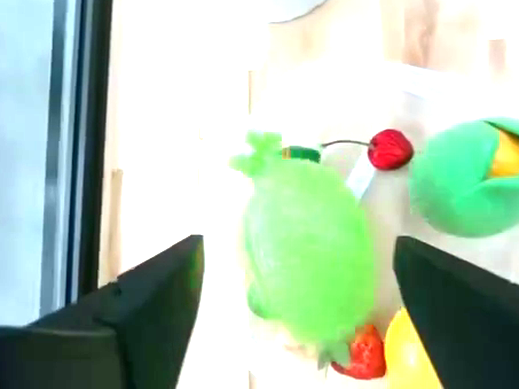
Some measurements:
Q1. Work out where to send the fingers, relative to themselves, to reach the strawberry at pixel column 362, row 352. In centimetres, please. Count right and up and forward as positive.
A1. [5.1, -12.5, 8.8]

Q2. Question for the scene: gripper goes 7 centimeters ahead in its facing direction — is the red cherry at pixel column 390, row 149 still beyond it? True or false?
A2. true

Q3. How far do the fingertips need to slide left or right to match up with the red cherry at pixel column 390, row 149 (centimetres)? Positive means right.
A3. 7.2

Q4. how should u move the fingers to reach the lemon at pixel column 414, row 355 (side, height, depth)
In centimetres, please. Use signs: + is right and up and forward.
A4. [7.4, -10.7, 6.9]

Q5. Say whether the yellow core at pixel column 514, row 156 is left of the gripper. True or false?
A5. false

